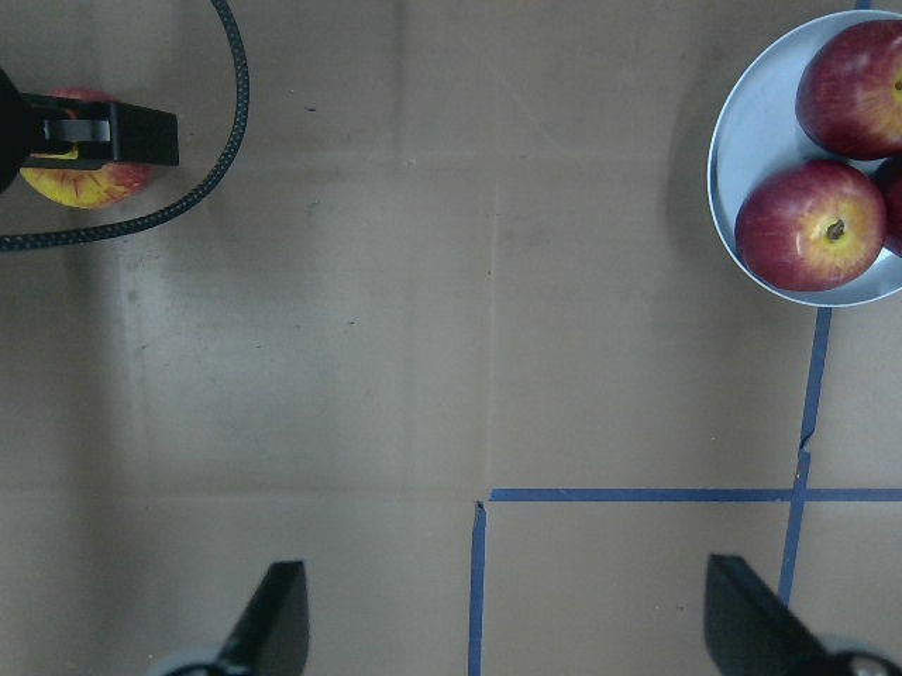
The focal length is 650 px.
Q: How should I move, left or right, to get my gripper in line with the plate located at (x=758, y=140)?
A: right
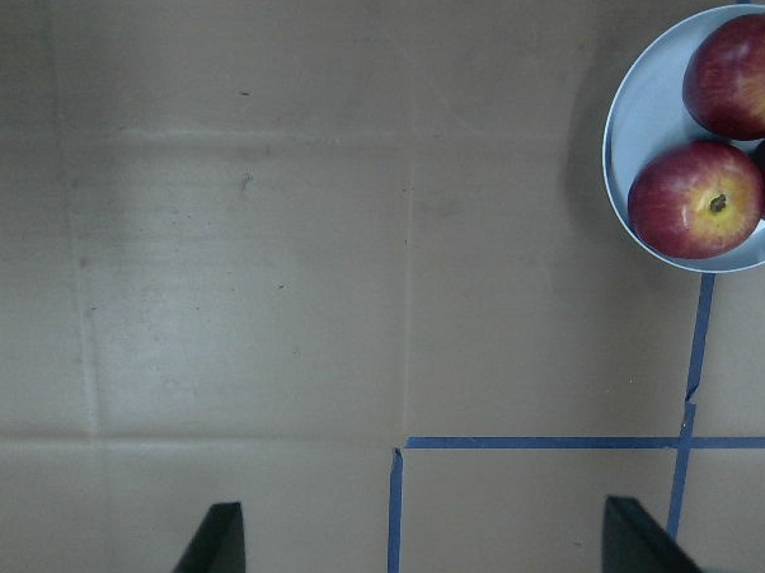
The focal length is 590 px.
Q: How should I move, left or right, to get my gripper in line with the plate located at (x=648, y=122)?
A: right
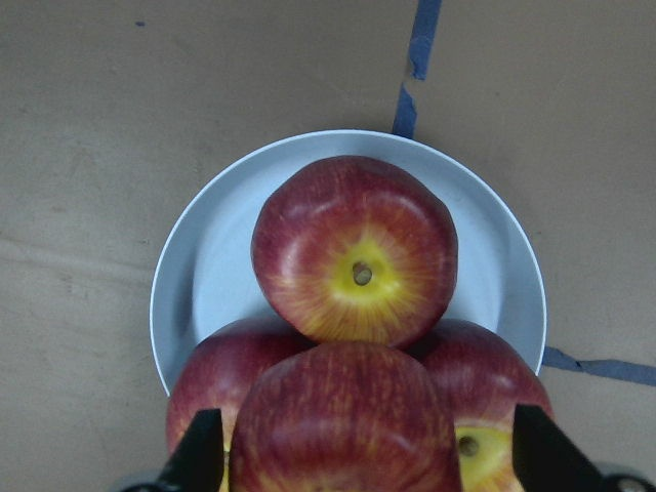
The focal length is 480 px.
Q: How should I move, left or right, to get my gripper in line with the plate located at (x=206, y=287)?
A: left
